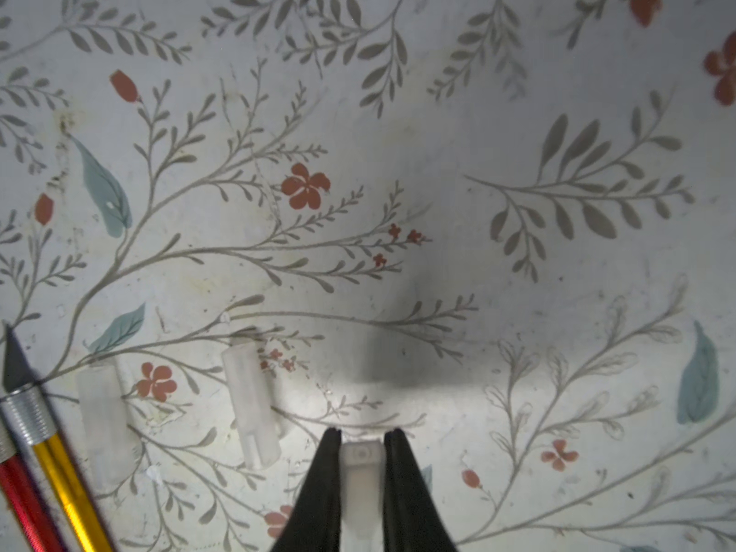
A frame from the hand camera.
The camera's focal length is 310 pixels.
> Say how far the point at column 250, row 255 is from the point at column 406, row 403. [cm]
Around 7.4 cm
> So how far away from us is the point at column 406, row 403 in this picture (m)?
Around 0.114 m
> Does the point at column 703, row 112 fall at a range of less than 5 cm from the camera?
No
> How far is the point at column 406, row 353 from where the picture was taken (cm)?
Around 11.0 cm
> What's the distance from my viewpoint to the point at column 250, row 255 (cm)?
Around 10.6 cm
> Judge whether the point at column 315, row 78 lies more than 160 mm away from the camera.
No
